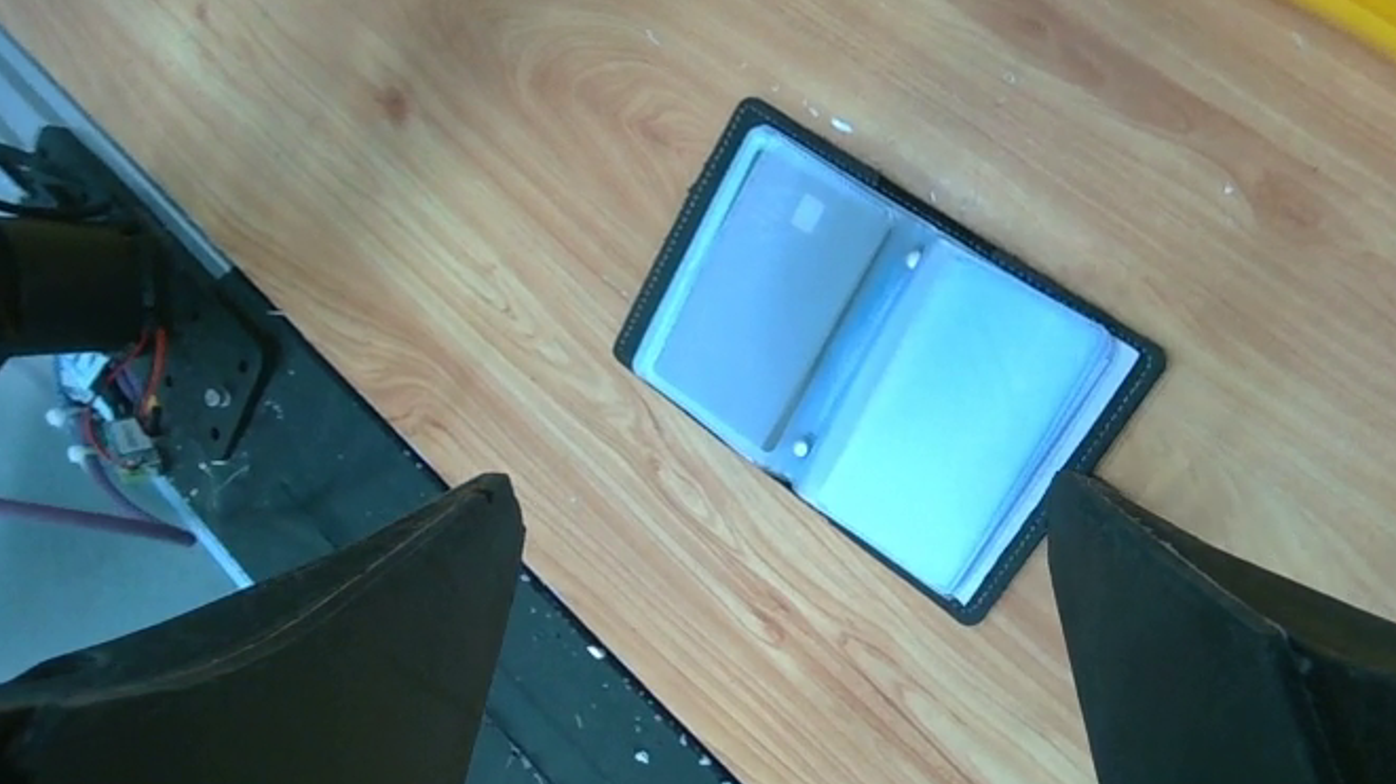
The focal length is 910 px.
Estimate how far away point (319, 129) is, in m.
0.391
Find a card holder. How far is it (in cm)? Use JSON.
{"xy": [866, 349], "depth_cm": 28.5}
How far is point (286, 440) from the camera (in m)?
0.416
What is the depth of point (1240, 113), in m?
0.241
